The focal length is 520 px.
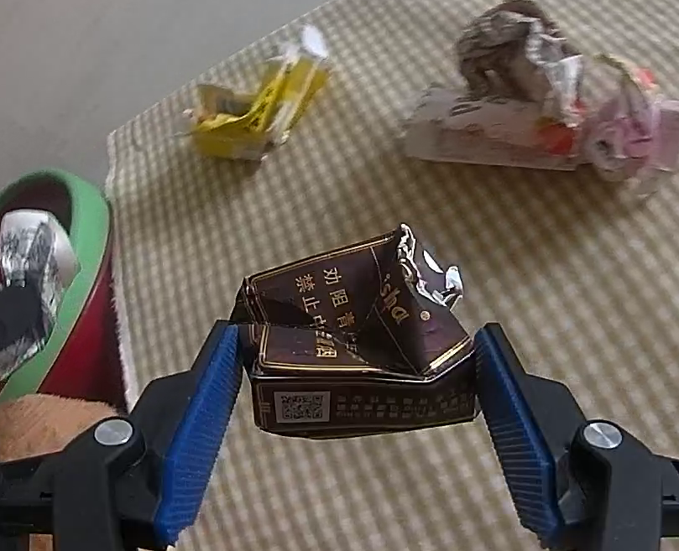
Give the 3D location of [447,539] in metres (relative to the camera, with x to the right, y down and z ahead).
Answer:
(0.047, 0.120, 0.207)

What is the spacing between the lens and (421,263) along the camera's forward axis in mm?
128

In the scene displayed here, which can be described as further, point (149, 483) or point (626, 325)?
point (626, 325)

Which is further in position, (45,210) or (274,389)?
(45,210)

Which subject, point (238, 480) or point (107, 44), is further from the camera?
point (107, 44)

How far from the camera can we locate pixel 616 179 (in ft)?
0.73

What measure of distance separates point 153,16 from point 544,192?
0.49 m

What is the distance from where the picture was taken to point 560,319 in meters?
0.23

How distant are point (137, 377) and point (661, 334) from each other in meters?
0.29

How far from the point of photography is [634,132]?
20.2 cm

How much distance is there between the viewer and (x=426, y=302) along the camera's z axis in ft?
0.40

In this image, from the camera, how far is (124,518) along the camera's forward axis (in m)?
0.07

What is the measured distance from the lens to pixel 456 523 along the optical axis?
20.8 centimetres

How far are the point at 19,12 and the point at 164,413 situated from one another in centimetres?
52.4

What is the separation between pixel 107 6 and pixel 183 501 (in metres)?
0.56

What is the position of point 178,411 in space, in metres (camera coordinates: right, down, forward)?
(-0.029, 0.025, 0.089)

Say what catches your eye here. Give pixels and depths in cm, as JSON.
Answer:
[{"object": "crushed dark brown cigarette pack", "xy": [356, 339], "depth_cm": 12.2}]

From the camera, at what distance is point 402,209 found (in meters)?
0.28
